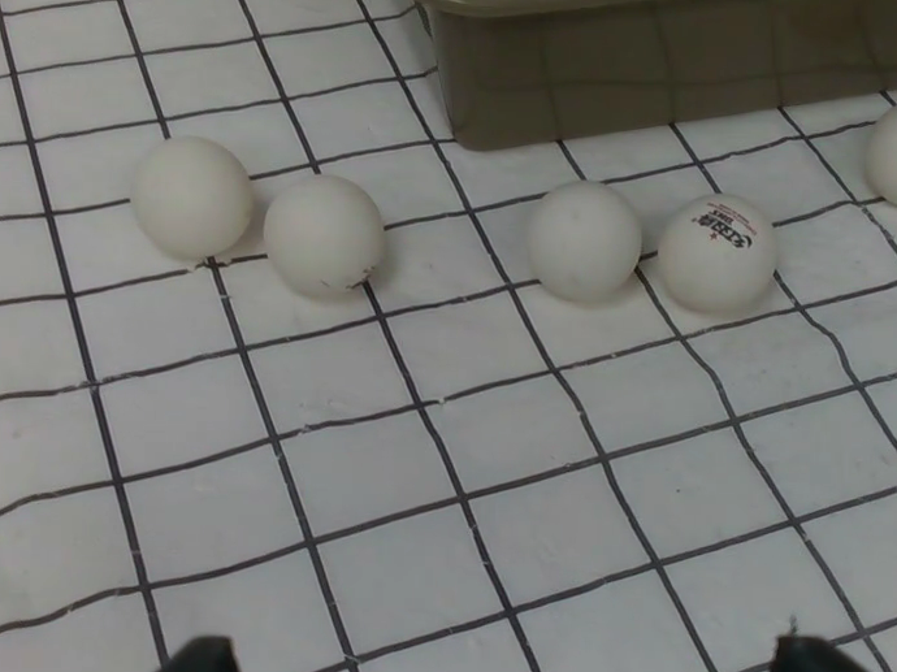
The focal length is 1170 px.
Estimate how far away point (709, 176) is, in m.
0.464
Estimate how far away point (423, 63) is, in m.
0.490
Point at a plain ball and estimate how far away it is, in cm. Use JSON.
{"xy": [191, 185], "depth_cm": 39.3}
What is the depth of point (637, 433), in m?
0.387
